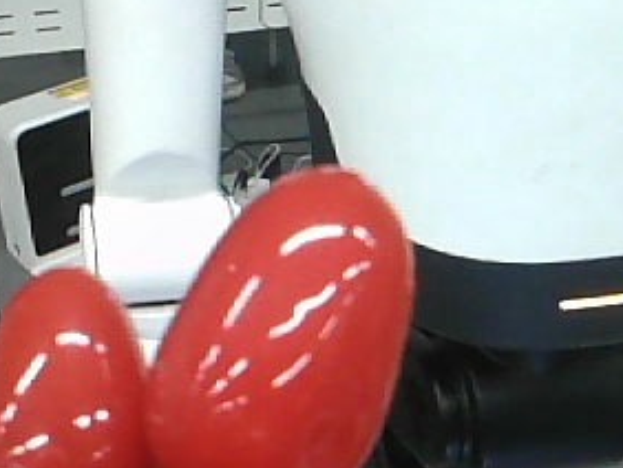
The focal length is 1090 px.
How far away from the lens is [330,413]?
87 mm

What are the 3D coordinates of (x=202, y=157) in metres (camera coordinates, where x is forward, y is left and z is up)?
(0.642, 0.064, 0.045)

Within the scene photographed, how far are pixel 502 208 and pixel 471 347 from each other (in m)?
0.197

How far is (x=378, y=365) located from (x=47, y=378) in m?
0.028

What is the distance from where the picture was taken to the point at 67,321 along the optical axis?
0.094m

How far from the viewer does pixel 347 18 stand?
0.571 meters

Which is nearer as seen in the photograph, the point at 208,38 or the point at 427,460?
the point at 208,38

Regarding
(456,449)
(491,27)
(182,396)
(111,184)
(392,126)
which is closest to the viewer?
(182,396)

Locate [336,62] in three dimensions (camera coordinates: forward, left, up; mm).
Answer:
(597, -13, 91)

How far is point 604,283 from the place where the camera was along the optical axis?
1.989 feet

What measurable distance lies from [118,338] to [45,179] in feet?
6.972

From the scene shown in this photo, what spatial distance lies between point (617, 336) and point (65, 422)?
0.569 metres

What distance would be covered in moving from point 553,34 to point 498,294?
144mm

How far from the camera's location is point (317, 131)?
0.650m

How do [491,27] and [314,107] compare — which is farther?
[314,107]

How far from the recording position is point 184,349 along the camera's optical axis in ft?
0.286

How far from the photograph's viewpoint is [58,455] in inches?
3.47

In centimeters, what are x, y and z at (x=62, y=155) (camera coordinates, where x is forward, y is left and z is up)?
(215.4, 49.7, 16.0)

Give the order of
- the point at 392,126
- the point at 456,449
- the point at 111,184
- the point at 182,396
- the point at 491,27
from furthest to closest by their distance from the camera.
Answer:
the point at 456,449 → the point at 111,184 → the point at 392,126 → the point at 491,27 → the point at 182,396

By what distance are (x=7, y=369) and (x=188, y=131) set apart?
543 mm

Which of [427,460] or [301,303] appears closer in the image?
[301,303]

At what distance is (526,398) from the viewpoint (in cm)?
74.0

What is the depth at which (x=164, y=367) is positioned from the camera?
0.287 ft
